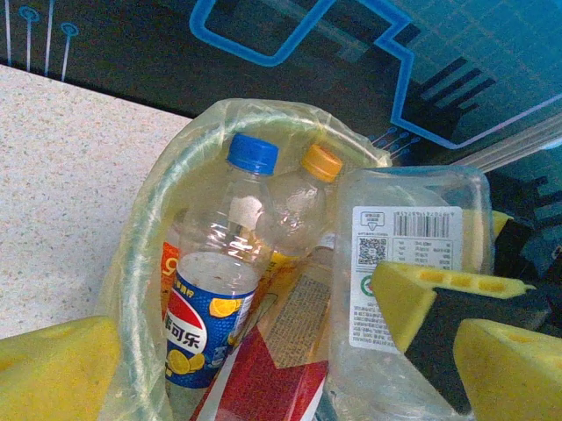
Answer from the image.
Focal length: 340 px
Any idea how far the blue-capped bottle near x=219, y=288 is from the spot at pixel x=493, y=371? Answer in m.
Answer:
0.167
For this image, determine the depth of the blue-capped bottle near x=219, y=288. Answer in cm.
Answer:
21.9
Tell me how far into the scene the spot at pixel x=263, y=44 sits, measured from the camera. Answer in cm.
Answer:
42.9
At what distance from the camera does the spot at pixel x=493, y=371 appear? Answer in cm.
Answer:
7.8
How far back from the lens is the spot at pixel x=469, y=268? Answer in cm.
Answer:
15.7
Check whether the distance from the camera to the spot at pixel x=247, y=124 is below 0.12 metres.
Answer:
no
